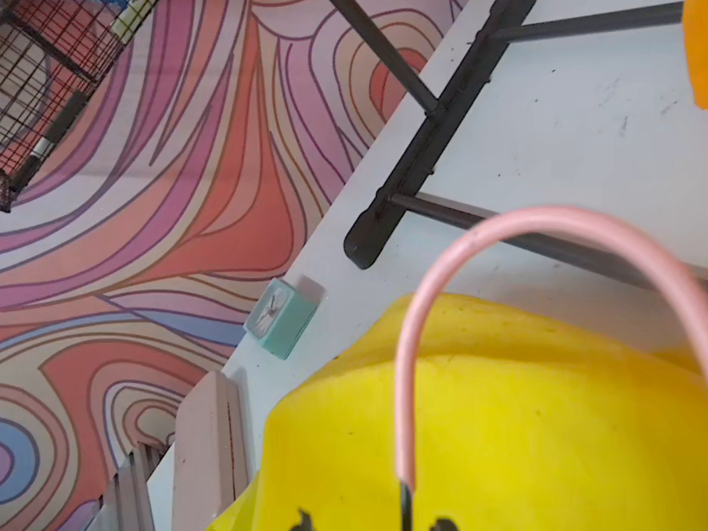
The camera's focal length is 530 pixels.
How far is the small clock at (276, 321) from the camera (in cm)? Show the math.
Actual span ≈ 6.1 cm
Opposite edges: (262, 345), (297, 289)
Apparent span = √((297 - 262)² + (345 - 289)²) = 66 px
Distance = focal length × actual span / apparent span = 530 × 6.1 / 66 = 49.0 cm
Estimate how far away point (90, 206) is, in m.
0.562
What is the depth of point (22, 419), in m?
0.582
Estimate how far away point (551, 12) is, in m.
0.506
